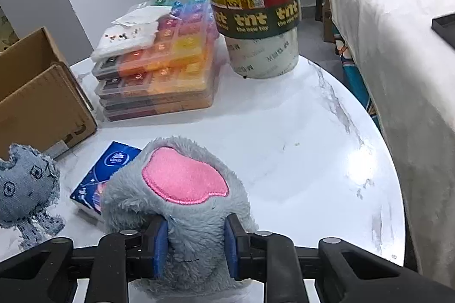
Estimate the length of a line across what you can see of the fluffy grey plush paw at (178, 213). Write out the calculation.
Physical size ≈ 8.0 cm
Opposite edges: (141, 151), (224, 290)
Size in pixels = √((224 - 141)² + (290 - 151)²) = 162 px
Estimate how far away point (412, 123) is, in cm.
67.7
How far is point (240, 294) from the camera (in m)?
0.185
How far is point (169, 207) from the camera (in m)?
0.133
